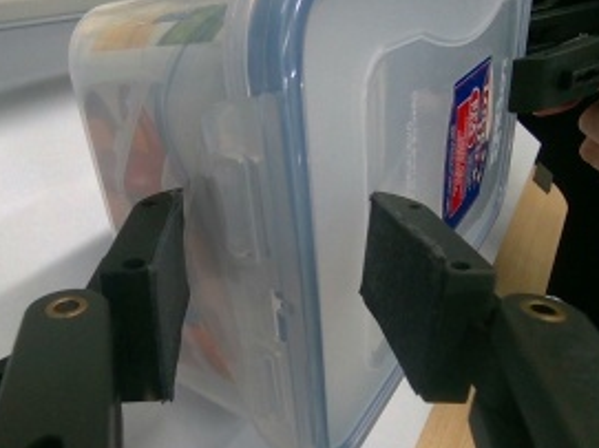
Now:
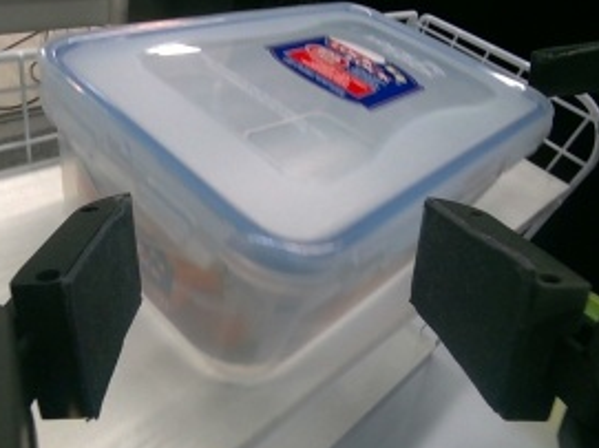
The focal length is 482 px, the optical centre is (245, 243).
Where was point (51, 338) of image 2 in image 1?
on the gripper
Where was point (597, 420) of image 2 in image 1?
on the gripper
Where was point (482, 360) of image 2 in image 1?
on the gripper
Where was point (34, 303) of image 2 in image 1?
on the gripper
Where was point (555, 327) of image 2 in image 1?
on the gripper
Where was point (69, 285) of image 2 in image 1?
on the gripper
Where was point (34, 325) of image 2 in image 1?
on the gripper
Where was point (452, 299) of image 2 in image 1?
on the gripper
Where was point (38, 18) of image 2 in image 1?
out of view
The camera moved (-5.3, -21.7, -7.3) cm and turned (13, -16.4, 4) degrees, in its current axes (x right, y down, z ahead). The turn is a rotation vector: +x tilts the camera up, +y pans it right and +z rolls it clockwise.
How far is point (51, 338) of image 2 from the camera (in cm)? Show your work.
Match in image 1: it moves with the camera, so can't triangulate
Depth ≈ 7.8 cm
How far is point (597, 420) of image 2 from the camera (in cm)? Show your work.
Match in image 1: it moves with the camera, so can't triangulate
Depth ≈ 7.0 cm
